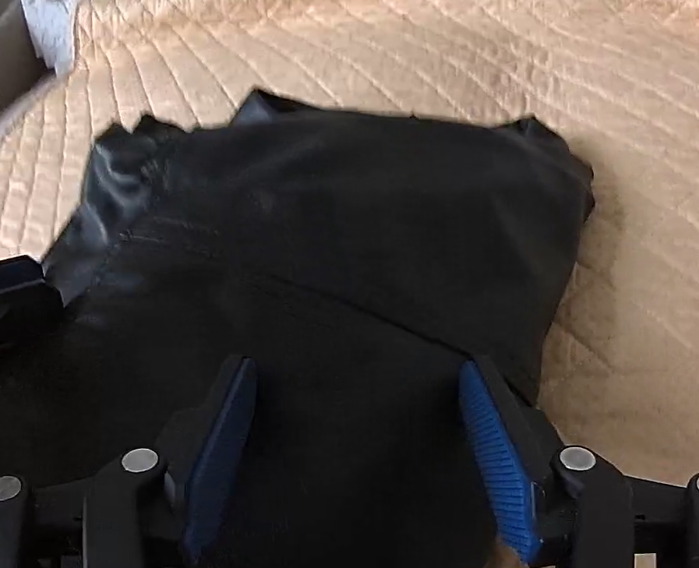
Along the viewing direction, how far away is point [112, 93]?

~404 mm

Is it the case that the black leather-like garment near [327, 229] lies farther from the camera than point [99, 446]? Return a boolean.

true

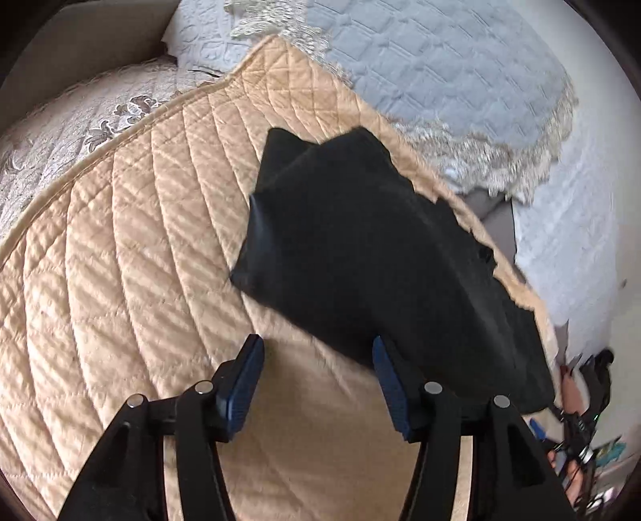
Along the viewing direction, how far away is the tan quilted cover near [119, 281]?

~85 mm

